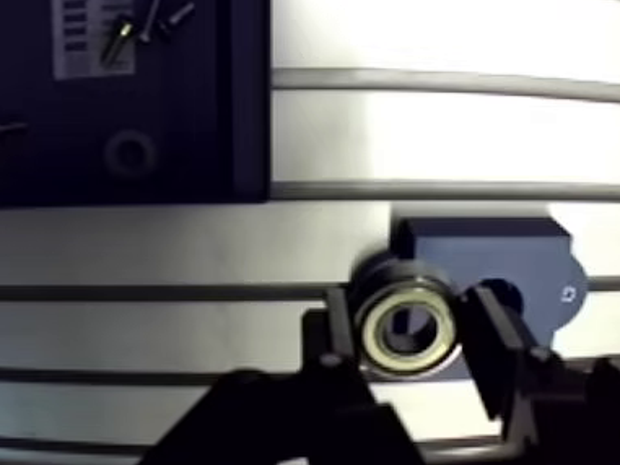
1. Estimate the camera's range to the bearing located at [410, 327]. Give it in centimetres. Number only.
18.9
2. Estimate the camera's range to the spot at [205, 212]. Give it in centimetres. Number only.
27.9
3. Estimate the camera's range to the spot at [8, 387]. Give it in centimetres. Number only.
30.9
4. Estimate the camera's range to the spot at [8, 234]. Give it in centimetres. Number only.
27.7
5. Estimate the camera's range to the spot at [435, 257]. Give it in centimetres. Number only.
26.5
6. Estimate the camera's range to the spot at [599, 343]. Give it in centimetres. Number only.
31.7
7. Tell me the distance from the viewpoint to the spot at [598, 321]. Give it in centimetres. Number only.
31.1
